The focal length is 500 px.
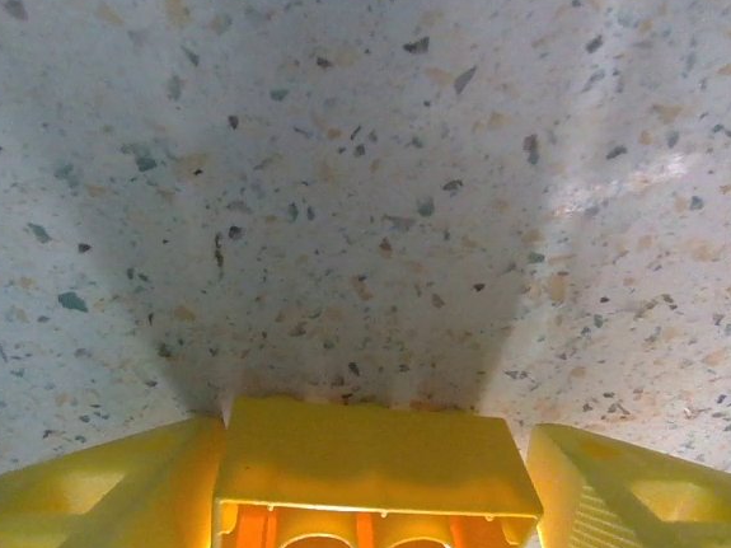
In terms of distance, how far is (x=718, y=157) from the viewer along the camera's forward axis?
72 millimetres

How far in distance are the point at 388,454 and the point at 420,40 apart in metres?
0.061

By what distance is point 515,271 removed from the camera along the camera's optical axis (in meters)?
0.080

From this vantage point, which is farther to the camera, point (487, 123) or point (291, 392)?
point (291, 392)

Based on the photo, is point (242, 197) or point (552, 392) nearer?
point (242, 197)

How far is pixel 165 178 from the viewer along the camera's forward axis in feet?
0.224

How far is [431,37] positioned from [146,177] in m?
0.042

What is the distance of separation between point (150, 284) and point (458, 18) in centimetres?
5.8

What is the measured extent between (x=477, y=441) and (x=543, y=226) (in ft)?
0.126

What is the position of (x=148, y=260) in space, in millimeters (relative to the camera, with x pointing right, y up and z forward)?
(-33, 2, 74)

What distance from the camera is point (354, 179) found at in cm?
7.0

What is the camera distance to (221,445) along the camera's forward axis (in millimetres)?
93

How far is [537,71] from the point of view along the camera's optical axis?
0.065 m

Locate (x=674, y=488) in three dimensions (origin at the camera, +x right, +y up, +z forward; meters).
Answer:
(0.044, -0.030, 0.069)

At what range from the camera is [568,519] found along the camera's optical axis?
0.076 metres

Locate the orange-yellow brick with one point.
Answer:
[376, 472]

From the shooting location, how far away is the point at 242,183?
0.228 ft
